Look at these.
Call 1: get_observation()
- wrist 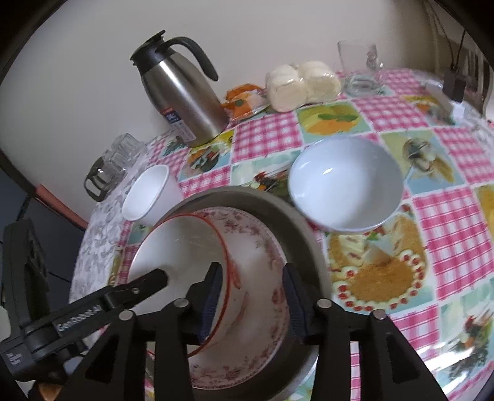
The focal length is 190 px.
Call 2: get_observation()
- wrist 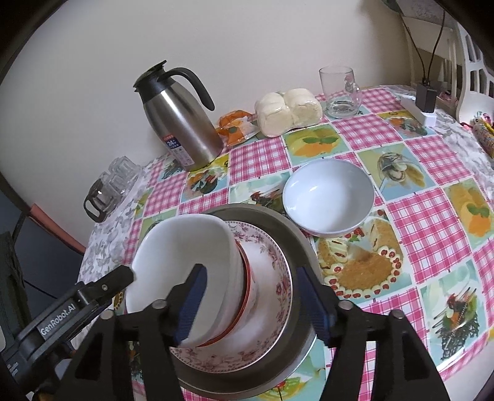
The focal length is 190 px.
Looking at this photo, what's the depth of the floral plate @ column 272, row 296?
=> Around 19 cm.
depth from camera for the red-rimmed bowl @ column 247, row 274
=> Around 14 cm.
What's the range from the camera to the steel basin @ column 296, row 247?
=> Around 18 cm.
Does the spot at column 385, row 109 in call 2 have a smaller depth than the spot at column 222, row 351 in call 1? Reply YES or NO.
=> NO.
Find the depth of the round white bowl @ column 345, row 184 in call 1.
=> Around 19 cm.
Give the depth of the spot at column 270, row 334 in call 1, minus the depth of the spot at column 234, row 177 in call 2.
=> -25 cm.
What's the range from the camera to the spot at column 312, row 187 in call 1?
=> Around 19 cm.
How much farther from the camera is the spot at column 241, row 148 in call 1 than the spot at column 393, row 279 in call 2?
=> 15 cm.
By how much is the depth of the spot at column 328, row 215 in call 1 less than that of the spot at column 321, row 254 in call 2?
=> 4 cm.
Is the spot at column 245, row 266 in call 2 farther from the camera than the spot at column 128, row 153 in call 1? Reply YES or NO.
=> NO.
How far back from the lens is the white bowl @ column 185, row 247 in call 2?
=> Around 17 cm.
